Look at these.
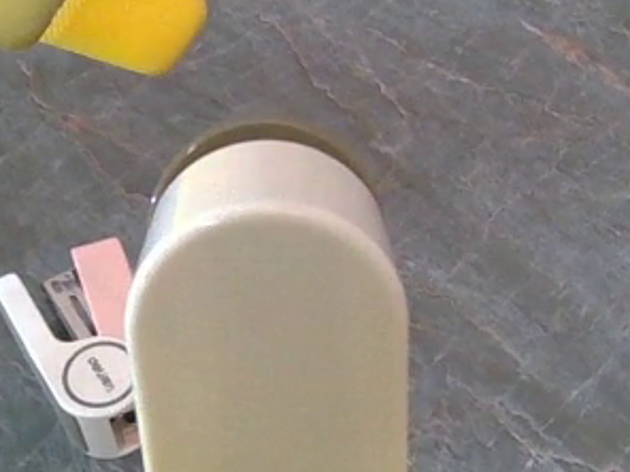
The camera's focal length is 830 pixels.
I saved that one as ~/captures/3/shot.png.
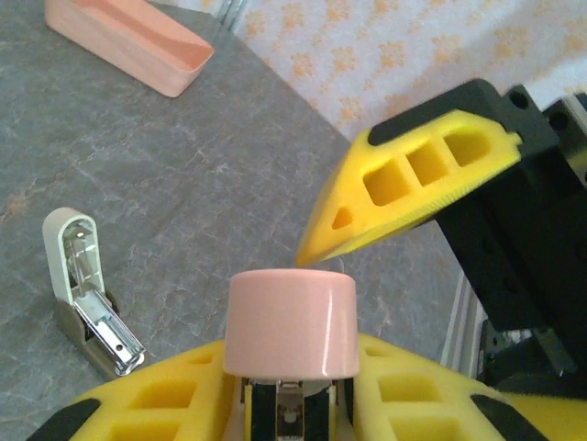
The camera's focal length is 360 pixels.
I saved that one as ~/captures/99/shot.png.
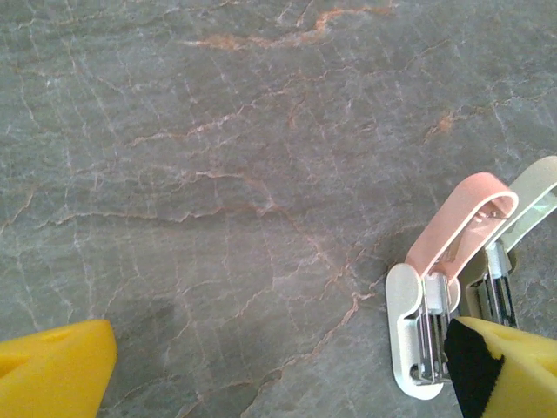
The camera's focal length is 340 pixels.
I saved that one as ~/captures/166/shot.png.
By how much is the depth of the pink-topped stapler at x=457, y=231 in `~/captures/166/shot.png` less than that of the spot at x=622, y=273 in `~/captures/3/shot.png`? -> 13.8 centimeters
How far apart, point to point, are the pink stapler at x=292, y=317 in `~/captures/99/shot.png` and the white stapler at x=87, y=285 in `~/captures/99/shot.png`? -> 20.2 centimeters
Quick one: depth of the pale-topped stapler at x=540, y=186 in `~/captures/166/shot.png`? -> 16.1 centimeters
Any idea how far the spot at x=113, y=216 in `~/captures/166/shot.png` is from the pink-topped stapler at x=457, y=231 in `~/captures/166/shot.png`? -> 15.1 centimeters
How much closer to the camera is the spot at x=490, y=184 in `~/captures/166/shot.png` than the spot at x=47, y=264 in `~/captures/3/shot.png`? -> 14.1 centimeters
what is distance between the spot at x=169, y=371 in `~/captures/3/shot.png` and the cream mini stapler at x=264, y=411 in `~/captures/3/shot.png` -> 0.8 centimeters
